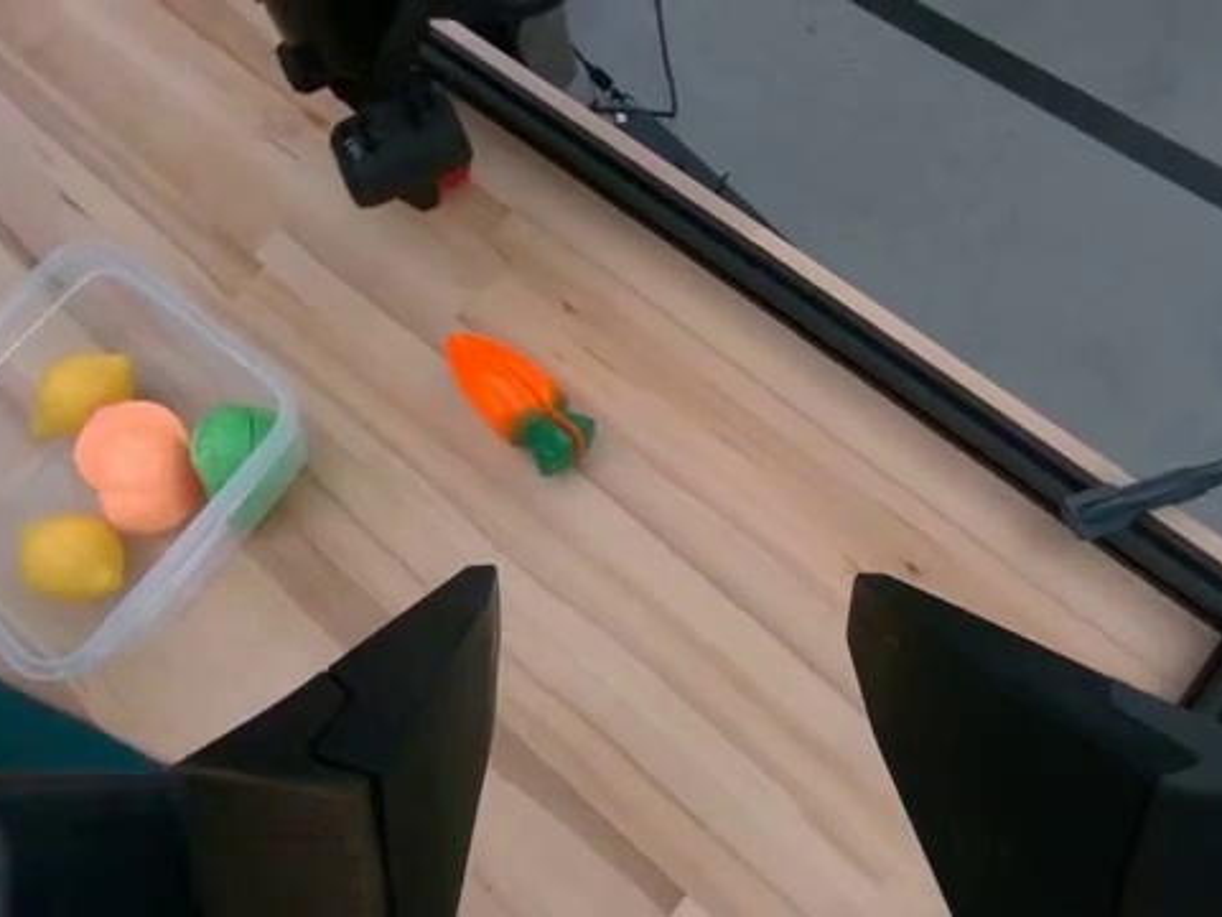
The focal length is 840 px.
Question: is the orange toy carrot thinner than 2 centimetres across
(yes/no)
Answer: No.

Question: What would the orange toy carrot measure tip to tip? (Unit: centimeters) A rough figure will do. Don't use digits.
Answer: Nine centimetres.

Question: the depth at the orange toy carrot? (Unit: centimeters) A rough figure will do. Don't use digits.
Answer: Forty-one centimetres.

